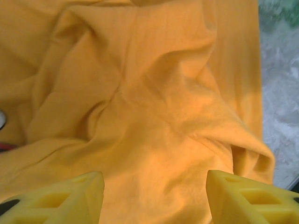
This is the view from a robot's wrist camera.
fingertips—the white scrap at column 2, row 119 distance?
Roughly 11.6 cm
